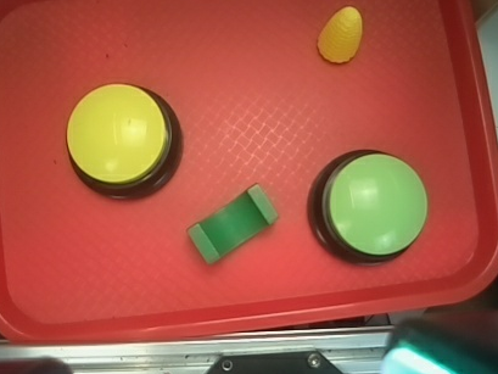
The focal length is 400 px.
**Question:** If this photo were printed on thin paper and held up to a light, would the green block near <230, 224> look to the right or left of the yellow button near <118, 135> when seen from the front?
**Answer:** right

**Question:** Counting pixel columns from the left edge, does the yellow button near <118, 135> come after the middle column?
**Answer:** no

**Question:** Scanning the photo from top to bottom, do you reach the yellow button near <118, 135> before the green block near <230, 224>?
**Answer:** yes

